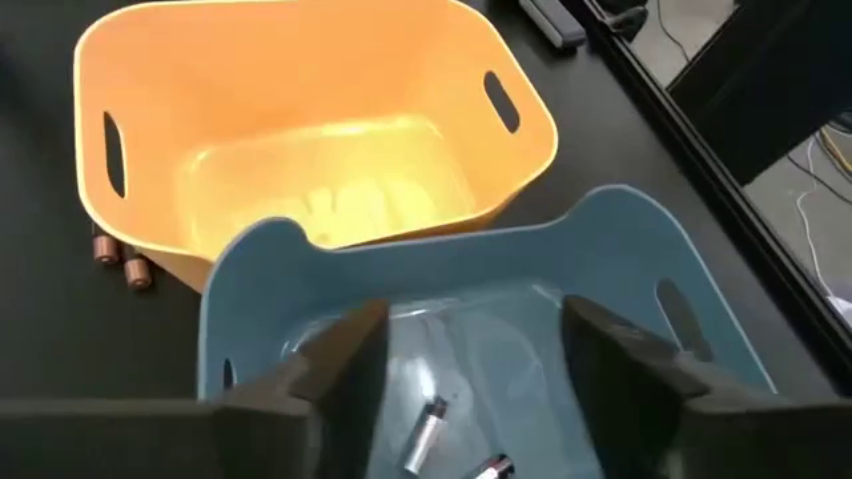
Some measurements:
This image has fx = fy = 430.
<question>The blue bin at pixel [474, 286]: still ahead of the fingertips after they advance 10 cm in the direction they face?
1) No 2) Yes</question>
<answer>2</answer>
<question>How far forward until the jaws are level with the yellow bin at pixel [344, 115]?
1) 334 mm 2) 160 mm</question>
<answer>1</answer>
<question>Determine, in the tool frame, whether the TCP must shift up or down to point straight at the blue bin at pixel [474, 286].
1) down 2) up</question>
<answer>1</answer>
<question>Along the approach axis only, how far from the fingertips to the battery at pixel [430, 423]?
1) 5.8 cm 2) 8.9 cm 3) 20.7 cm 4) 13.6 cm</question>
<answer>4</answer>
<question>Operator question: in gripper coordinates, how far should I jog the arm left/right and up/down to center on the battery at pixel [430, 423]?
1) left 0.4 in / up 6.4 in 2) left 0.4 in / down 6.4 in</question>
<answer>2</answer>
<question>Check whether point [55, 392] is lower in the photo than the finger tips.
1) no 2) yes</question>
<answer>2</answer>
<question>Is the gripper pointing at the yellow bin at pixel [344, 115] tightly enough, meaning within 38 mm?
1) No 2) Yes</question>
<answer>1</answer>
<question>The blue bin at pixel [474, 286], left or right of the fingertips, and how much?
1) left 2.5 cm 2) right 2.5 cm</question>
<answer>2</answer>
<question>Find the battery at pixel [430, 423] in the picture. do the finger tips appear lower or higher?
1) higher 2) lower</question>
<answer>1</answer>
